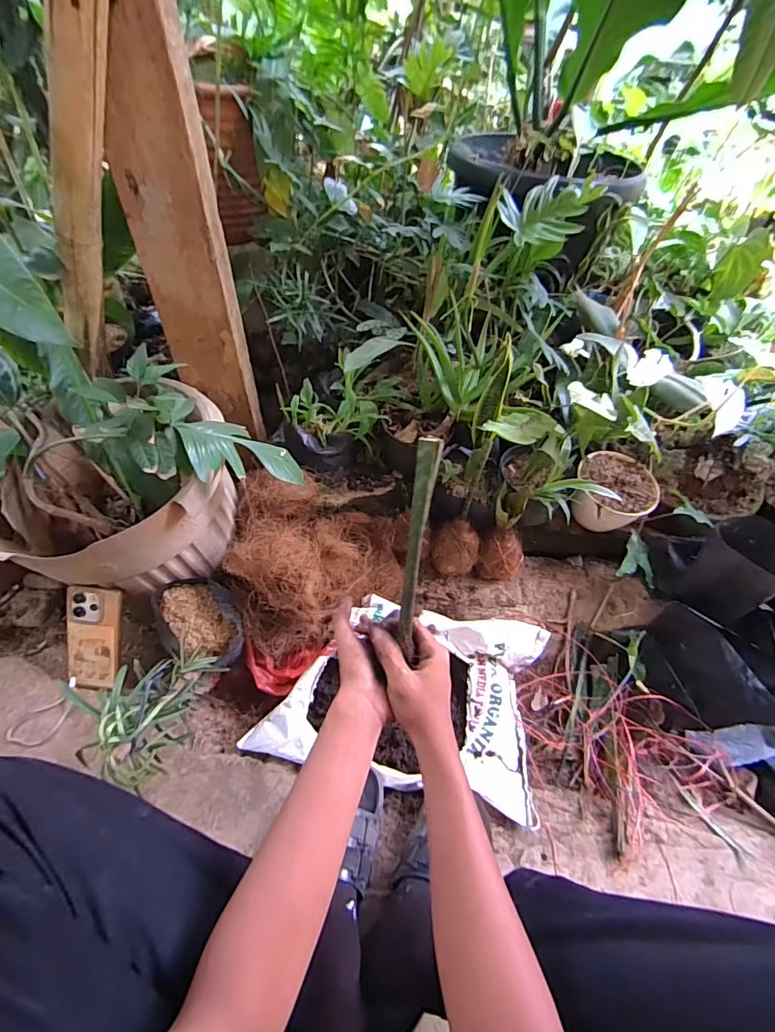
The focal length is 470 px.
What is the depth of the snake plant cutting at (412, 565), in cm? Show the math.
Edge pixels: (431, 437), (401, 650)
Real size across the line of sight ≈ 21.4 cm
Size in pixels = √((431 − 401)² + (650 − 437)²) = 215 px
Depth = focal length × real size ÷ size in pixels = 470 × 21.4 ÷ 215 = 46.8 cm
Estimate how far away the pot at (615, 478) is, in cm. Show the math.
Edge pixels: (573, 497), (660, 497)
Real size across the line of sight ≈ 16.6 cm
Size in pixels = 660 − 573 = 87 px
Depth = focal length × real size ÷ size in pixels = 470 × 16.6 ÷ 87 = 89.7 cm
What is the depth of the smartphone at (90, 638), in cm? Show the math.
Edge pixels: (95, 587), (90, 689)
Real size across the line of sight ≈ 15.6 cm
Size in pixels = √((95 − 90)² + (689 − 587)²) = 102 px
Depth = focal length × real size ÷ size in pixels = 470 × 15.6 ÷ 102 = 71.9 cm
